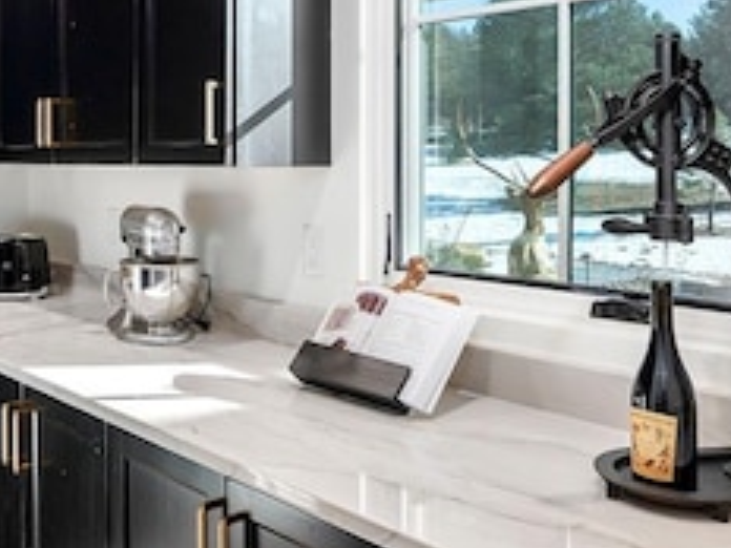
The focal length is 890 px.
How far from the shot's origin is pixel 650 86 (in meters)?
1.33

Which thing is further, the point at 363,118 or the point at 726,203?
the point at 363,118

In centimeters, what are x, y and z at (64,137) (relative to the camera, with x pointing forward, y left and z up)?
(248, 89, 40)

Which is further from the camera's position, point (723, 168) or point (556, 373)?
point (556, 373)

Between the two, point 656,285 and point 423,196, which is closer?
point 656,285

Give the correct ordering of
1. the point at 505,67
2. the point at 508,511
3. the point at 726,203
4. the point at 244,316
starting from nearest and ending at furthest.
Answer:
the point at 508,511, the point at 726,203, the point at 505,67, the point at 244,316

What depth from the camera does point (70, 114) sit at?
2.46m

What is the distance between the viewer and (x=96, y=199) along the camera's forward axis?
3.06m

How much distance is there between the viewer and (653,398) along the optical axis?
4.43ft

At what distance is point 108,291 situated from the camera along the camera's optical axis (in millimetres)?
2825

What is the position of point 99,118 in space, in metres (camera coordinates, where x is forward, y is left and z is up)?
(2.35, 0.74, 0.44)

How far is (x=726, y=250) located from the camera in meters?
1.66

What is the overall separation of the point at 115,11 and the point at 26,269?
109 centimetres

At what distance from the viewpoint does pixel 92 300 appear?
2950mm

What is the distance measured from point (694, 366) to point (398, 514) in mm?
628

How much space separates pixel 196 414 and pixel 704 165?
0.98m

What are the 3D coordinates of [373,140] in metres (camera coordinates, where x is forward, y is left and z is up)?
(2.12, -0.01, 0.33)

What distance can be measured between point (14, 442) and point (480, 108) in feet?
4.42

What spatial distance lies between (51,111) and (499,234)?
1392 millimetres

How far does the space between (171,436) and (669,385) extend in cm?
82

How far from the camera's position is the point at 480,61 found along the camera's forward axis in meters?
1.99

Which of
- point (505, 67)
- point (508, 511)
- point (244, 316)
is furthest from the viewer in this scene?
point (244, 316)

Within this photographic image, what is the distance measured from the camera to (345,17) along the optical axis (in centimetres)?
209
